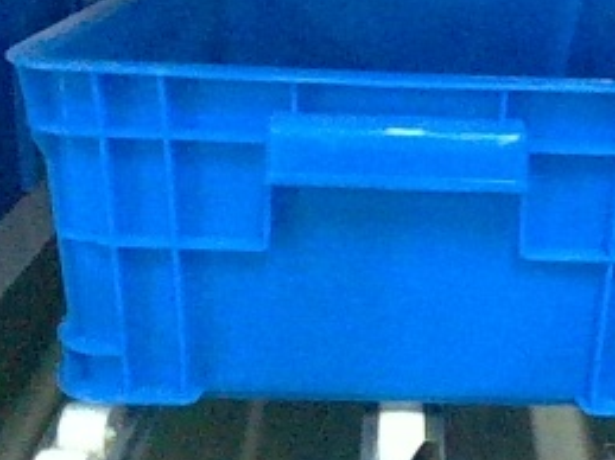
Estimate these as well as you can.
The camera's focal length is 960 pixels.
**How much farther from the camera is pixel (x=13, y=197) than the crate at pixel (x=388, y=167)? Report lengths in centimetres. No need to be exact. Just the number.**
28

